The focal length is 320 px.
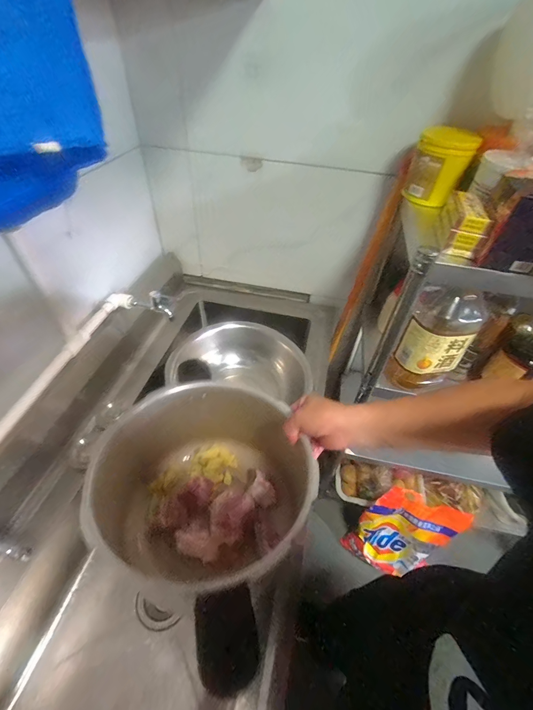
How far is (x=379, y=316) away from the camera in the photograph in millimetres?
1053

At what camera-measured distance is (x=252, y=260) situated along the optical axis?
43.53 inches

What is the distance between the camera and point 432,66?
67.8 centimetres

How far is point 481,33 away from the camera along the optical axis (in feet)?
1.639

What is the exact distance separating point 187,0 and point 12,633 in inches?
51.70

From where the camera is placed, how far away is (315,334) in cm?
108.1

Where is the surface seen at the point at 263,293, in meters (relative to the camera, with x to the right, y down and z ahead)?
(-0.013, -0.226, 1.167)

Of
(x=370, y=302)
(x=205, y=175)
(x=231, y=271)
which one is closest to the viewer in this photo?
(x=205, y=175)

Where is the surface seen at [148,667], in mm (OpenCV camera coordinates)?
(-229, 606, 612)

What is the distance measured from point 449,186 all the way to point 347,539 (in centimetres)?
131.9

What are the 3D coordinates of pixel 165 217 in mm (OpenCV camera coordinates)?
(-335, -456, 1046)

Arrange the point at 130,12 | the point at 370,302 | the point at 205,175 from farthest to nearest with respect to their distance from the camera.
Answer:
the point at 370,302 > the point at 205,175 > the point at 130,12

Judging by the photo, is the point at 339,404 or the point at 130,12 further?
the point at 130,12

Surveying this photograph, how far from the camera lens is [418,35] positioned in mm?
653

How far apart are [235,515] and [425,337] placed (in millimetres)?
531

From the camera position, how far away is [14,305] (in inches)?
25.65

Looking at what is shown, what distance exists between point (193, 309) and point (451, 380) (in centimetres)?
84.4

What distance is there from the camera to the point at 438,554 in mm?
1341

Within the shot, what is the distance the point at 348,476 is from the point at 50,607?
3.349 feet

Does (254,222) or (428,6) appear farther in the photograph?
(254,222)

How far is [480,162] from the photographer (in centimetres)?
59.6

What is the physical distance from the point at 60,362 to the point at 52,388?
121 mm

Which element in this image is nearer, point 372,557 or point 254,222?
point 254,222
